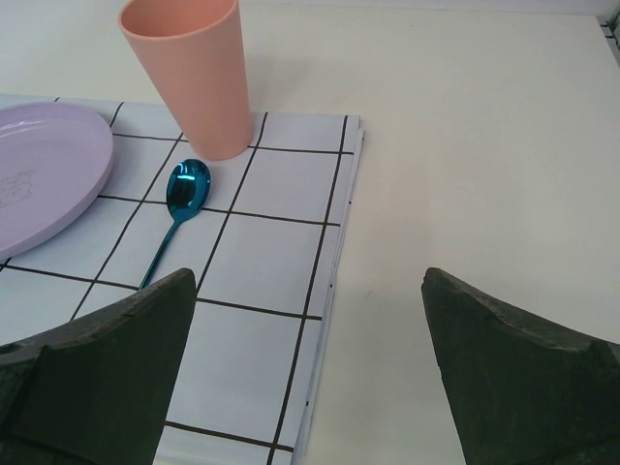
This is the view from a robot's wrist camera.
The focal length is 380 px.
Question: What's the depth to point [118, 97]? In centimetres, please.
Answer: 43.7 centimetres.

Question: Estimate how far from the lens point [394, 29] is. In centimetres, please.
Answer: 49.7 centimetres.

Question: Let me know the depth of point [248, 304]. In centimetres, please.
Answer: 27.2 centimetres.

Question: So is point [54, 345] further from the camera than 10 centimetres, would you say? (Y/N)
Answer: N.

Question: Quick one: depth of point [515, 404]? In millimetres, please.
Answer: 83 millimetres.

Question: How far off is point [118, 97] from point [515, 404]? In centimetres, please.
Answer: 48.7 centimetres.

